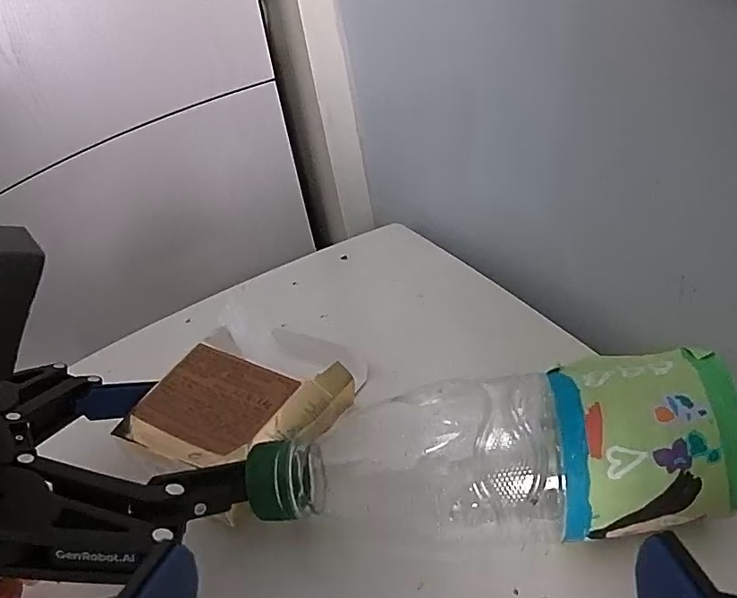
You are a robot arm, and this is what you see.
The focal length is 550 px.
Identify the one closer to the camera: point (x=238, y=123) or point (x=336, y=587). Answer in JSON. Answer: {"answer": "point (x=336, y=587)"}
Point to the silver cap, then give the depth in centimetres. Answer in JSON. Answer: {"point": null, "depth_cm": null}
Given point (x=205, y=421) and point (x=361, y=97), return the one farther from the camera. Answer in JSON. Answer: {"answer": "point (x=361, y=97)"}
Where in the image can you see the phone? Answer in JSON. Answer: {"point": null}
